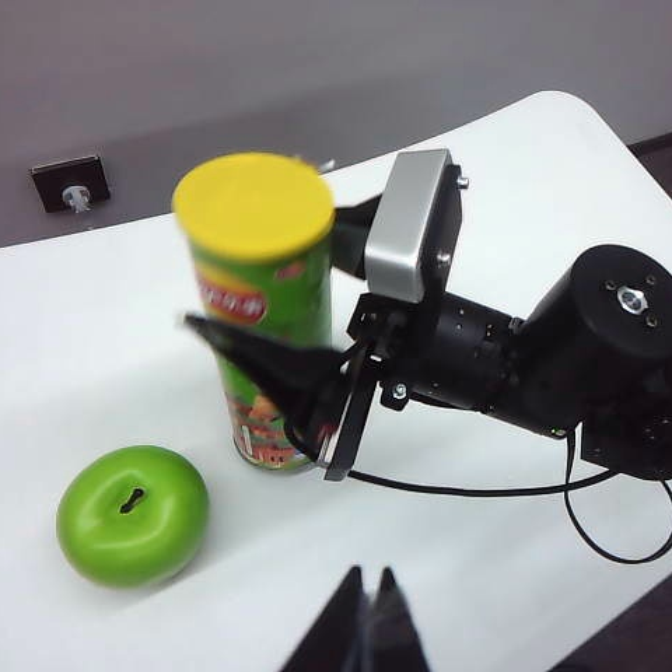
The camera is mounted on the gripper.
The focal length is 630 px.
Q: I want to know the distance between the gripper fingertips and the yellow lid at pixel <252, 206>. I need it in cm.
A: 21.9 centimetres
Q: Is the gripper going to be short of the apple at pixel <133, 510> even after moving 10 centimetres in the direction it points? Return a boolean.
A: true
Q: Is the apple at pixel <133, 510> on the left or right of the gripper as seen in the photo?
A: left
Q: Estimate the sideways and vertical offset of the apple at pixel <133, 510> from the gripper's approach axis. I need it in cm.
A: left: 15.6 centimetres, down: 17.4 centimetres
